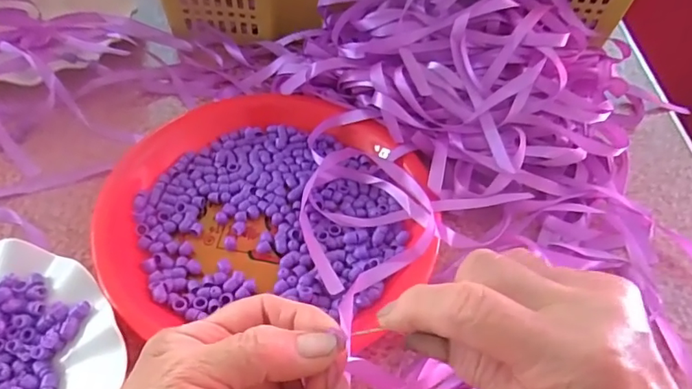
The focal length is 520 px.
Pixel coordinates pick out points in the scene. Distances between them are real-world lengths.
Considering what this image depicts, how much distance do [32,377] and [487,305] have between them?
256 mm

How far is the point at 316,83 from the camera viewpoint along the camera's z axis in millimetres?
435

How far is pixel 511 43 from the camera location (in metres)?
0.39

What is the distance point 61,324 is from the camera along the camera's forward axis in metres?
0.30

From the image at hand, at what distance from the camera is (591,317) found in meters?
0.18

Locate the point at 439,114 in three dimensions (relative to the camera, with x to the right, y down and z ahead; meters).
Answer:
(0.072, -0.062, 0.397)

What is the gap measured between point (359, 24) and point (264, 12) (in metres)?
0.10

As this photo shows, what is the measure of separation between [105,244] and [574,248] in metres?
0.32

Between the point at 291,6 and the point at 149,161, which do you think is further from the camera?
the point at 291,6

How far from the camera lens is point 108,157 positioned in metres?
0.41

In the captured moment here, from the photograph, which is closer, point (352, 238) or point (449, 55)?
point (352, 238)

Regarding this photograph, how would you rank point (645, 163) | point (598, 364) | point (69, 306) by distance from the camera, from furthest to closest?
point (645, 163) → point (69, 306) → point (598, 364)

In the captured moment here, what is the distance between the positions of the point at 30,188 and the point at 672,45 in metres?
1.23

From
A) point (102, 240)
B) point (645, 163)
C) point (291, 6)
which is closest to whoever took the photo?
point (102, 240)

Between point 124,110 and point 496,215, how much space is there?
32.1 centimetres

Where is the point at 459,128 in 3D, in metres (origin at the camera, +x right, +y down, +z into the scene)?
(0.086, -0.050, 0.388)

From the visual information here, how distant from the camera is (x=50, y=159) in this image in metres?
0.41

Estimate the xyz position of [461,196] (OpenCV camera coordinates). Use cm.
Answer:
(8.6, 0.1, 38.4)

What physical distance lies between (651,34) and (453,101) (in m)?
1.01

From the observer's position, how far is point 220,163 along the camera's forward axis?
0.40 m

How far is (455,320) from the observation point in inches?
7.39

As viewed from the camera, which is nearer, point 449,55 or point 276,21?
point 449,55

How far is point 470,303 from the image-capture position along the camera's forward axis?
0.19 meters
